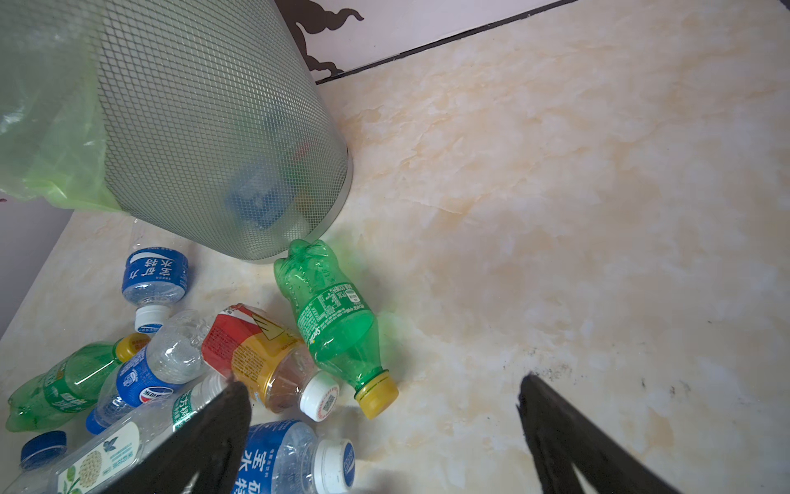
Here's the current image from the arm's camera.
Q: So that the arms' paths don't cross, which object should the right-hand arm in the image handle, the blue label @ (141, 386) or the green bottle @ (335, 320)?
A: The green bottle.
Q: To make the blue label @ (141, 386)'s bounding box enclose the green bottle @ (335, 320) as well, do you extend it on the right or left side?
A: Right.
